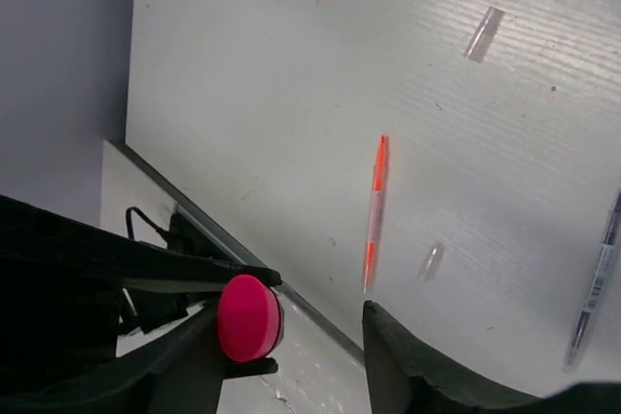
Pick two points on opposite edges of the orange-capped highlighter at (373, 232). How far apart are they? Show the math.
Physical span ≈ 14.5 cm
Opposite edges: (367, 291), (384, 135)
Span in pixels = √((384 − 367)² + (291 − 135)²) = 157 px
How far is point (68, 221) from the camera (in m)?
0.135
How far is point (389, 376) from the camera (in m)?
0.093
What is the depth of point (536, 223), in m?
0.295
